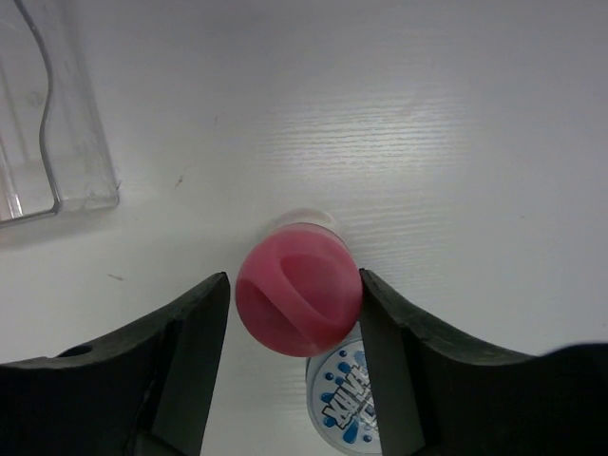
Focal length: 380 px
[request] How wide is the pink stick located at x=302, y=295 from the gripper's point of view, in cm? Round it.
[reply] 4 centimeters or so.
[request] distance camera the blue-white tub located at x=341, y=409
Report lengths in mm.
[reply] Depth: 184 millimeters.
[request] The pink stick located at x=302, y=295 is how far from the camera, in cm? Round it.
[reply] It's roughly 12 centimeters from the lens.
